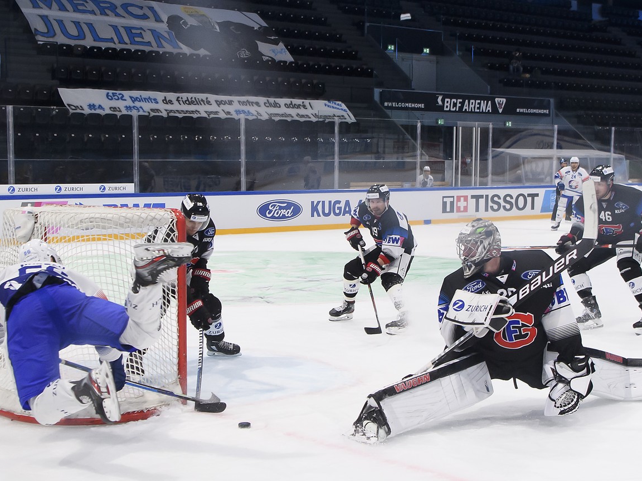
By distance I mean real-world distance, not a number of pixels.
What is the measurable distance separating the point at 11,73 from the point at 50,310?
13979mm

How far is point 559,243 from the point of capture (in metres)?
5.14

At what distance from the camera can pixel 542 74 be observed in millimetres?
23692

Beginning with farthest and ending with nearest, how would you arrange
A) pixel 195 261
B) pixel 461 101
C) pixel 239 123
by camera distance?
1. pixel 461 101
2. pixel 239 123
3. pixel 195 261

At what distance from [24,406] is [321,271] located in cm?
584

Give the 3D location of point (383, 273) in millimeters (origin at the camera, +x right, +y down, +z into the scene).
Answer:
(467, 250, 5723)

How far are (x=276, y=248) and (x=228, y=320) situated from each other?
4.75 metres

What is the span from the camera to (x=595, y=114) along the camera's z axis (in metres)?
21.7

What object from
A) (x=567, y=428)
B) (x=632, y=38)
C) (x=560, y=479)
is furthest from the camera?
(x=632, y=38)

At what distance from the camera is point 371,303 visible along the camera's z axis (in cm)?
671

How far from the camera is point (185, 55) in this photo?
1771 cm

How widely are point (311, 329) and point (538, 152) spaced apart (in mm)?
11823

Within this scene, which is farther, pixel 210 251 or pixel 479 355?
pixel 210 251

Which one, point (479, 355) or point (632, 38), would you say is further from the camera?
point (632, 38)

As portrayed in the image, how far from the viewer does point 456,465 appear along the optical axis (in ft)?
9.74

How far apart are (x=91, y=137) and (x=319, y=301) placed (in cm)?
733

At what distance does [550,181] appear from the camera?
1640cm

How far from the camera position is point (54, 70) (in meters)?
15.2

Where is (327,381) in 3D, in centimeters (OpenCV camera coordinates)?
(4, 79, 424)

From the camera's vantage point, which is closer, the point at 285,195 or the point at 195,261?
the point at 195,261

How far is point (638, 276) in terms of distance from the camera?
5593mm

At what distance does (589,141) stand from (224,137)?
8753mm

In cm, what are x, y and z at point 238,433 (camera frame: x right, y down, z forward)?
(-37, 86, 335)
